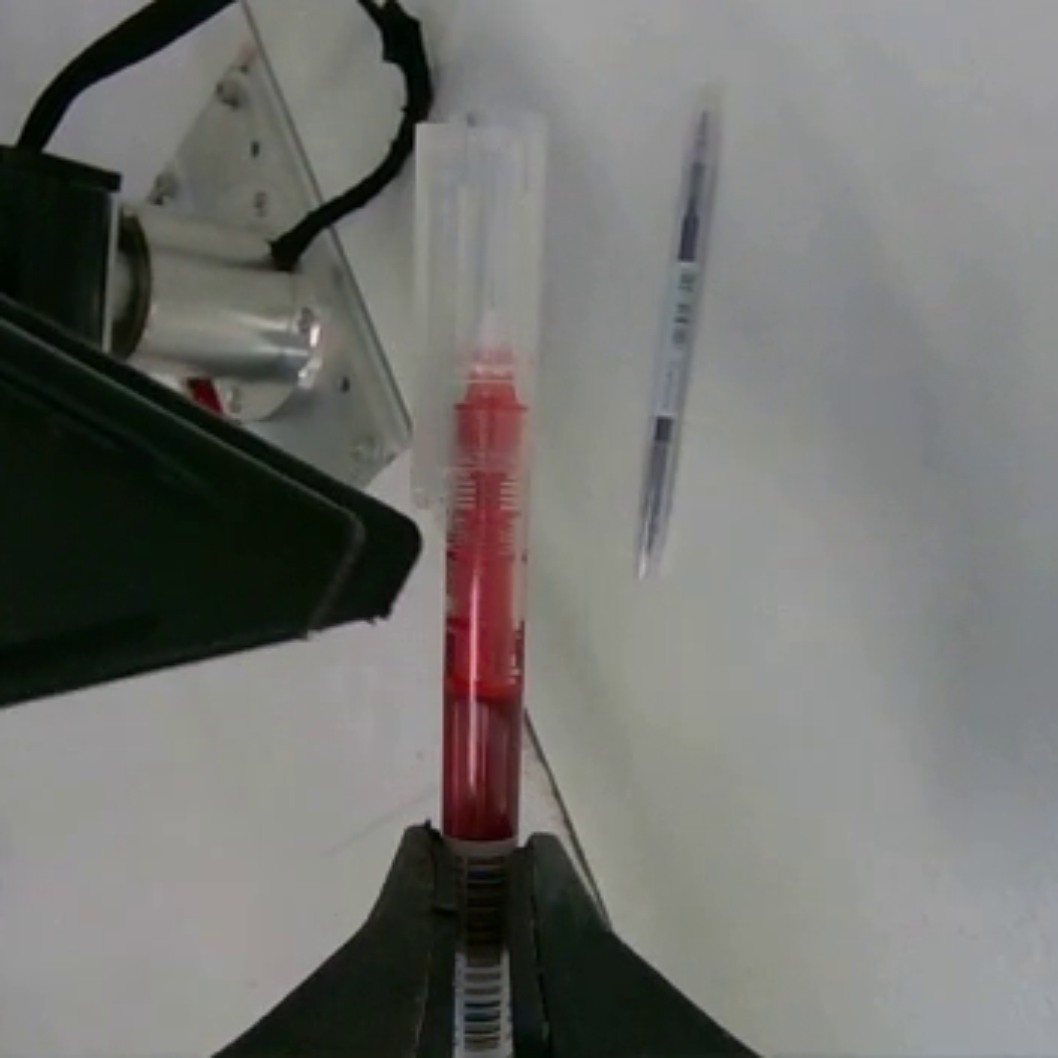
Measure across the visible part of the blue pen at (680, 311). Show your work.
Actual span ≈ 15.4 cm
Opposite edges: (643, 577), (712, 88)
Span in the image = √((712 − 643)² + (577 − 88)²) = 494 px
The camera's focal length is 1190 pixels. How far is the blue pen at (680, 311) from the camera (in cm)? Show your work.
Distance from the camera = focal length × actual span / span in the image = 1190 × 15.4 / 494 = 37.1 cm
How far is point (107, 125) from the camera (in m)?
0.59
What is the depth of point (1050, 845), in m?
0.32
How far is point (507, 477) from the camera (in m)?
0.14
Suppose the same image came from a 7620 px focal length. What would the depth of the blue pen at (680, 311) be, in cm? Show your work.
Distance from the camera = focal length × actual span / span in the image = 7620 × 15.4 / 494 = 237.5 cm
